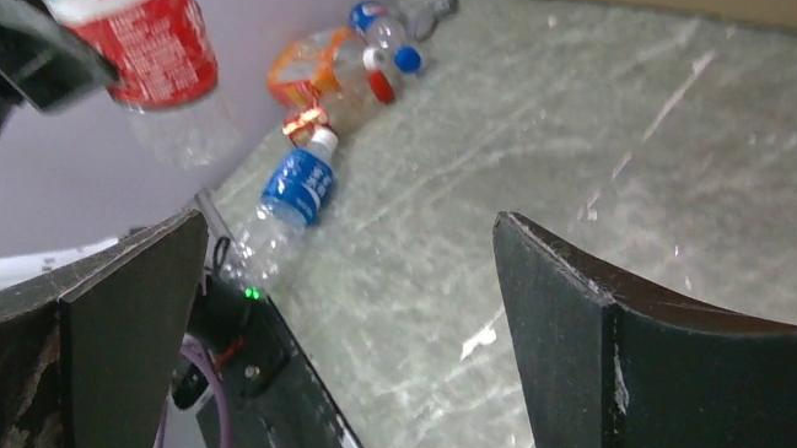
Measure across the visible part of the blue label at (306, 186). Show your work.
Real size ≈ 6.6 cm
Opposite edges: (275, 170), (326, 197)
Apparent size = √((326 - 275)² + (197 - 170)²) = 58 px
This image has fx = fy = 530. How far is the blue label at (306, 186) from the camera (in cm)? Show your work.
Distance from the camera = focal length · real size / apparent size = 530 · 6.6 / 58 = 60.3 cm
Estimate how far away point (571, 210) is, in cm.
43.3
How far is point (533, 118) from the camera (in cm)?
51.8
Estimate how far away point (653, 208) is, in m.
0.393
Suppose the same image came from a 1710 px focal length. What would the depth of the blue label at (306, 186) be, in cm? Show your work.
Distance from the camera = focal length · real size / apparent size = 1710 · 6.6 / 58 = 194.6 cm
